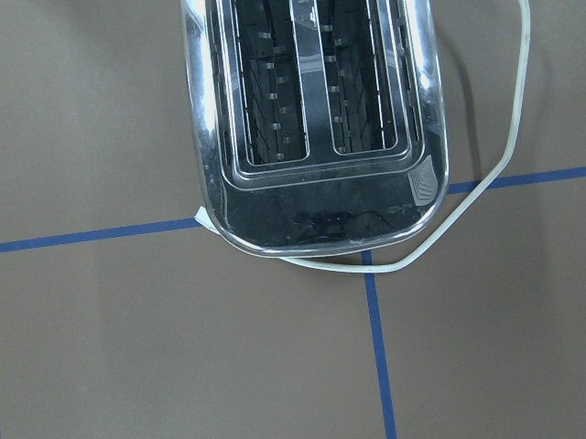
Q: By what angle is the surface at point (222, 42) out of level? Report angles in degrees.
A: roughly 21°
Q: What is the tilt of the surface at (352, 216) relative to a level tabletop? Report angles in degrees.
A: roughly 6°
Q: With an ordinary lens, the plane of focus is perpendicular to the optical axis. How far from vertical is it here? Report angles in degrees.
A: roughly 84°
